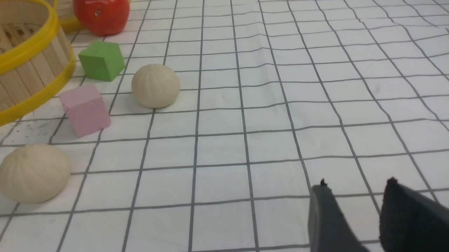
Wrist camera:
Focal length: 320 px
Would someone who claims the pink cube at pixel (81, 100) lies left of the image centre be mistaken?
Answer:
No
Dragging the green cube at pixel (102, 60) to the right in the image: away from the centre or toward the centre?
Answer:
Toward the centre
